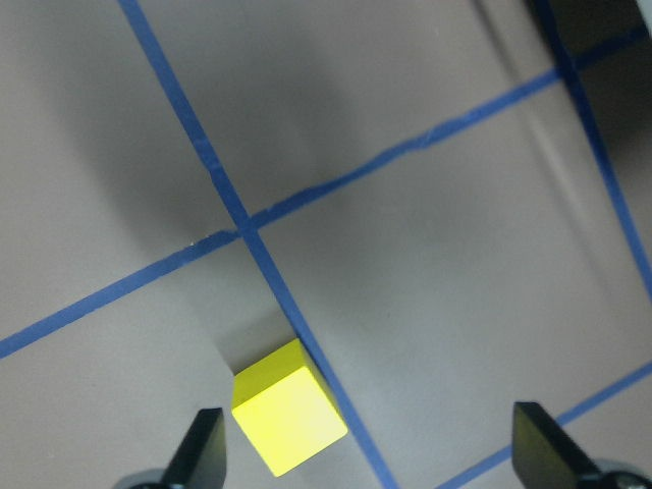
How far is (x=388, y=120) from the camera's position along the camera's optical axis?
0.305 metres

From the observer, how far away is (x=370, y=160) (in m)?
0.307

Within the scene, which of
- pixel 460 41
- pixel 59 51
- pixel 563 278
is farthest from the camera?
pixel 563 278

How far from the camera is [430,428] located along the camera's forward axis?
35.0cm

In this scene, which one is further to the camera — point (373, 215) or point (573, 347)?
point (573, 347)

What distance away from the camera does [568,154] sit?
323mm

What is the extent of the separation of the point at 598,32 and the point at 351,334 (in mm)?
258

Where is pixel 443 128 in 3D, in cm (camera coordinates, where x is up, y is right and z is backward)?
(7.5, 7.1, -31.0)

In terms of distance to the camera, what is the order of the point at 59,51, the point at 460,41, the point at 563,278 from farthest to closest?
the point at 563,278 → the point at 460,41 → the point at 59,51

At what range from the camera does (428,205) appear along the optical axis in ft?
1.040

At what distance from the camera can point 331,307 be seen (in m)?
0.320

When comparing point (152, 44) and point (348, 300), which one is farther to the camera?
point (348, 300)

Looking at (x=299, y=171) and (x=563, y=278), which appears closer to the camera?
(x=299, y=171)

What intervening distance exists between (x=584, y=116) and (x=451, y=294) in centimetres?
15.0

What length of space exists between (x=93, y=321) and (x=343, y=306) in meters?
0.157

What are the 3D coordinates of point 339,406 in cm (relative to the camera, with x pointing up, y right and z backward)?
(-11.4, 0.4, -33.4)

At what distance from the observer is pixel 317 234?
1.013ft

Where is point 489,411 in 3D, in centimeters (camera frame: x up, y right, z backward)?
(-12.4, 11.5, -35.4)

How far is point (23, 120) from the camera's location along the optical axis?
0.874 ft

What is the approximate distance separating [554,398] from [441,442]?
93 mm

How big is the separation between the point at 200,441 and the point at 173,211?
0.189m

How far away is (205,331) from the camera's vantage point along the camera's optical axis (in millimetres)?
304

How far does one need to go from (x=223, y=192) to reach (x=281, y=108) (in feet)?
0.206
